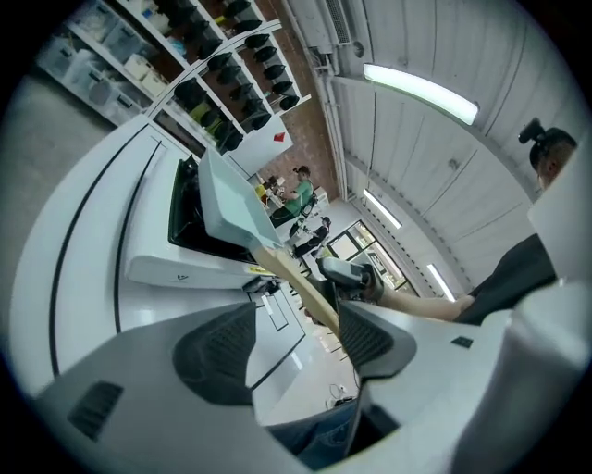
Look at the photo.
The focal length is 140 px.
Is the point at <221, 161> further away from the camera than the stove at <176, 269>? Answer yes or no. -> yes
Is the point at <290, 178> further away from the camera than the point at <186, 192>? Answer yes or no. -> yes
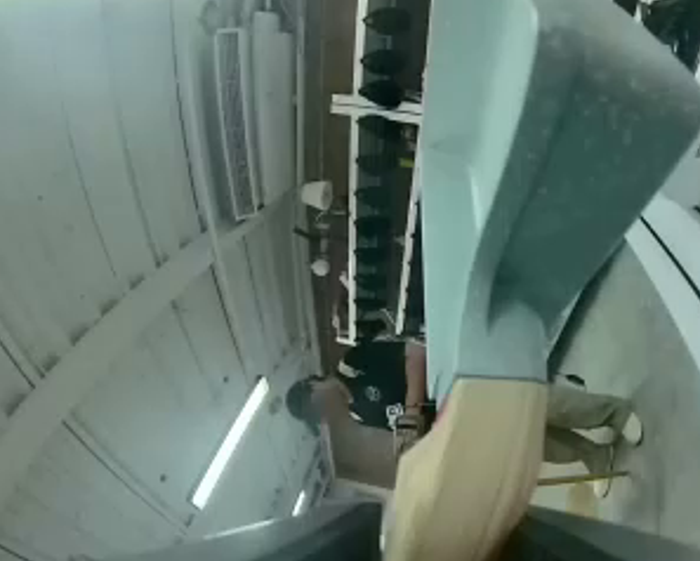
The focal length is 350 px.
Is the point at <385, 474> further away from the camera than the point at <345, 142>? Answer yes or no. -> yes
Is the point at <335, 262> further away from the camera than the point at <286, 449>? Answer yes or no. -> no
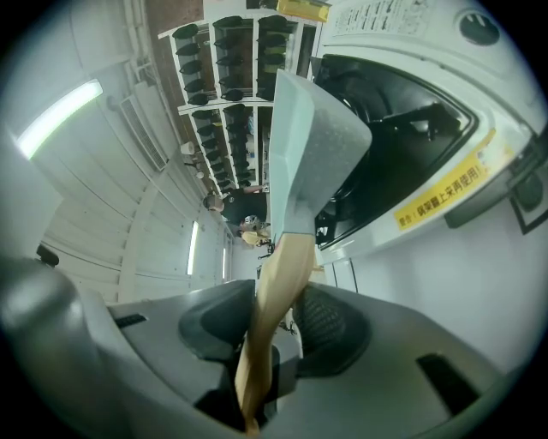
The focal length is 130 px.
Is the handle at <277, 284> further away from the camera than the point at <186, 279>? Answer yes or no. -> no
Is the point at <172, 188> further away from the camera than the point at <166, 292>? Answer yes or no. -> yes
